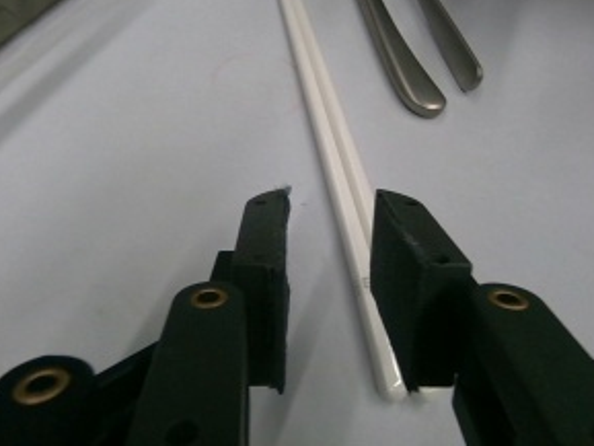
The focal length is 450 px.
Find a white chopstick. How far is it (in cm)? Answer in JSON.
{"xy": [350, 190], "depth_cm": 16.0}
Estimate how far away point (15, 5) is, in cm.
17.3
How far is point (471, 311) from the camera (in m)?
0.07
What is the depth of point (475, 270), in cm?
14.9
